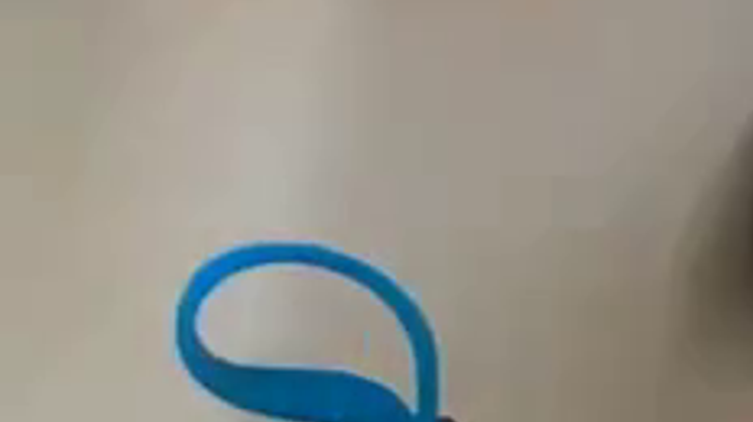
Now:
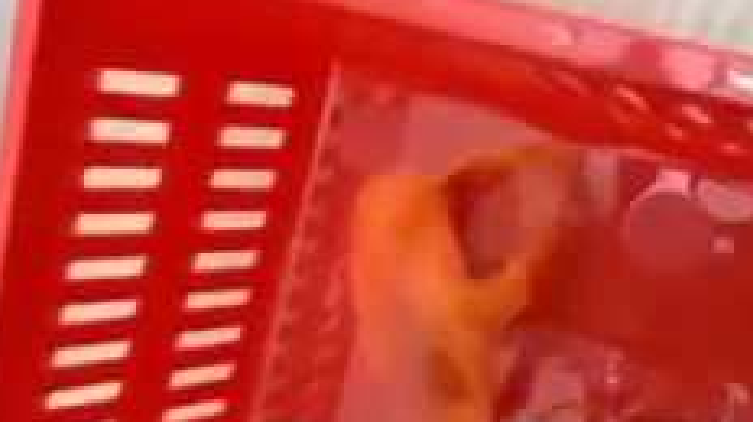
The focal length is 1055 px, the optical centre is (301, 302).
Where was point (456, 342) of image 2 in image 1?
out of view
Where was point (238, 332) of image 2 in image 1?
out of view
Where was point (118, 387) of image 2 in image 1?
out of view
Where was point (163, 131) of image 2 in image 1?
out of view
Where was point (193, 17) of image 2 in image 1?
out of view
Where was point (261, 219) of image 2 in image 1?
out of view
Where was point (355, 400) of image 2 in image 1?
out of view
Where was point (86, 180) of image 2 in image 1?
out of view
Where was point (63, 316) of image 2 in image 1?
out of view
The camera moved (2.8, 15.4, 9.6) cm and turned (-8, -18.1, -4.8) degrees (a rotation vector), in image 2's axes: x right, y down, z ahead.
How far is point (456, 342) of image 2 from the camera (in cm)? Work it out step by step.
Same point in image 1: out of view, so can't triangulate
Depth by eye: about 16.2 cm
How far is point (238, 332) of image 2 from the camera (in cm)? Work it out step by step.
Same point in image 1: out of view, so can't triangulate
Depth by eye: about 18.6 cm
